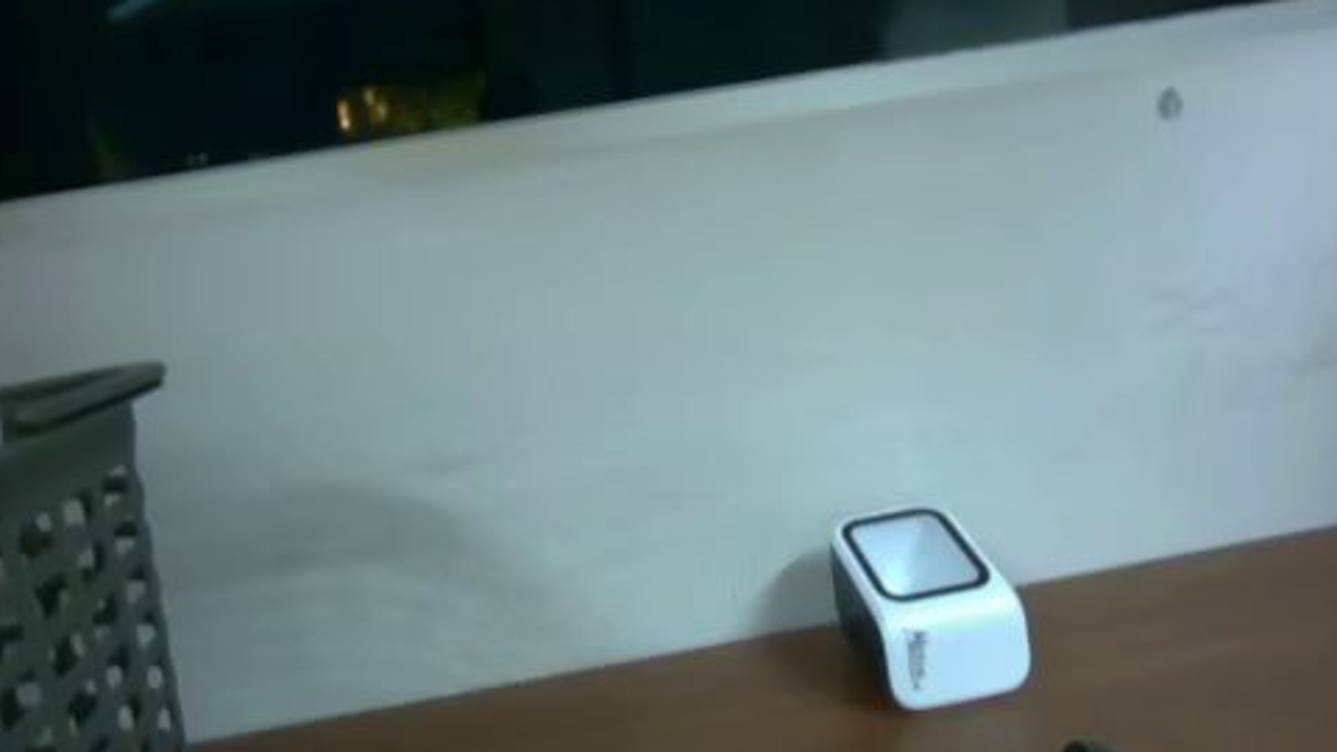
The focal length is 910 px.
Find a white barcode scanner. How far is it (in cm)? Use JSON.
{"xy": [923, 597], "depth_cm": 56.0}
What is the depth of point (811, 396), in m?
0.646
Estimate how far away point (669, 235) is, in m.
0.610
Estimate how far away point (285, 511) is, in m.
0.633
